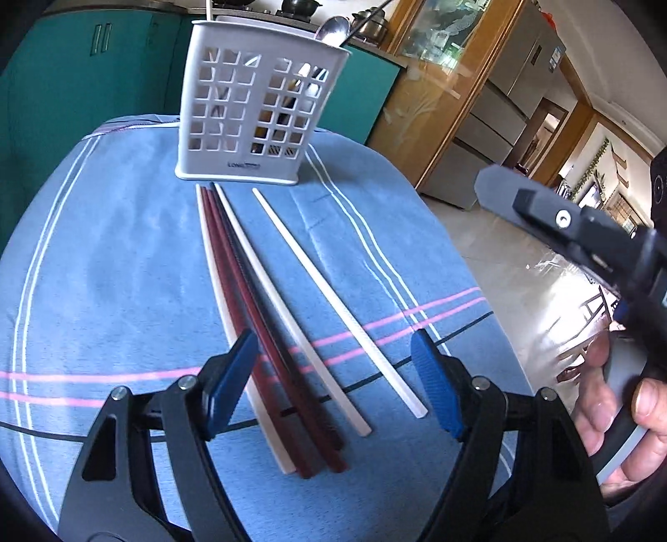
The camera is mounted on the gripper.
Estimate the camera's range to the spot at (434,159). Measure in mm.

975 mm

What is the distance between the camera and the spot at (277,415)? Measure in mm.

119 mm

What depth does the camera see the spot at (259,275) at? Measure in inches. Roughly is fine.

7 in

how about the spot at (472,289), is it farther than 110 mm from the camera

yes

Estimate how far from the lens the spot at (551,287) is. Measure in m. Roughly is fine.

1.90 m

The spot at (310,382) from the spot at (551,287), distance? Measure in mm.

2847 mm

